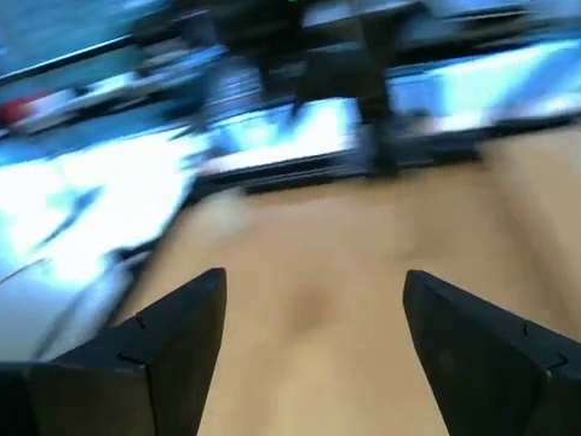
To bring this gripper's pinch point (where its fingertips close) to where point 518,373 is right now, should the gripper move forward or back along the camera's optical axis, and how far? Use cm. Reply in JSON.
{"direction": "back", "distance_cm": 4.8}

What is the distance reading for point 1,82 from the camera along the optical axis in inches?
123.23

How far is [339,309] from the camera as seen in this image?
0.453 meters

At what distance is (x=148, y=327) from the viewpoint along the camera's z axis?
2.75 inches

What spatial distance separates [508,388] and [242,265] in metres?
0.509

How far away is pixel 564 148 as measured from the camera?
50.3 centimetres

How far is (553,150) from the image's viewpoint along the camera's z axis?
50.5cm

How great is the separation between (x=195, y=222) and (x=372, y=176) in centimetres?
31.4

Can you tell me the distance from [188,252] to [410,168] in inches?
15.03

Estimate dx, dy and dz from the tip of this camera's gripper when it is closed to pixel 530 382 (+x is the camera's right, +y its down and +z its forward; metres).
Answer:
(0.029, 0.005, -0.050)

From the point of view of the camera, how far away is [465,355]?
0.252ft

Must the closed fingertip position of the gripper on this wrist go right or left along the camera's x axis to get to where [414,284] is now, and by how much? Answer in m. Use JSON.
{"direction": "right", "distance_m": 0.024}

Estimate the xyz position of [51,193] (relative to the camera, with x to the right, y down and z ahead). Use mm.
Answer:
(-1988, -206, 3192)

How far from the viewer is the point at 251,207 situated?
2.227 ft

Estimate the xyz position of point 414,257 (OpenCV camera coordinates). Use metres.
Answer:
(0.153, 0.049, 0.487)

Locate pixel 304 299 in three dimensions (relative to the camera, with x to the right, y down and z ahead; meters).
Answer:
(0.017, 0.100, 0.479)

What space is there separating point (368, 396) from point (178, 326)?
0.340 metres

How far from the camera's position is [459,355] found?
0.079 metres

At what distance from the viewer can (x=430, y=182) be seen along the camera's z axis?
604 millimetres

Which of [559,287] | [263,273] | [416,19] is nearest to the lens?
[559,287]

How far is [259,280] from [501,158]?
0.361 m

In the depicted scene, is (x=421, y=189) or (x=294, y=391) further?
(x=421, y=189)

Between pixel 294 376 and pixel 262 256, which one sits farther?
pixel 262 256

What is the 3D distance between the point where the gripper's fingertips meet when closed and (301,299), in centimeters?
37.9

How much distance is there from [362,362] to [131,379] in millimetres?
371

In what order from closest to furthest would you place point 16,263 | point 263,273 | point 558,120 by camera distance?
point 263,273, point 558,120, point 16,263

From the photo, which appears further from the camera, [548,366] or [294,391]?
[294,391]
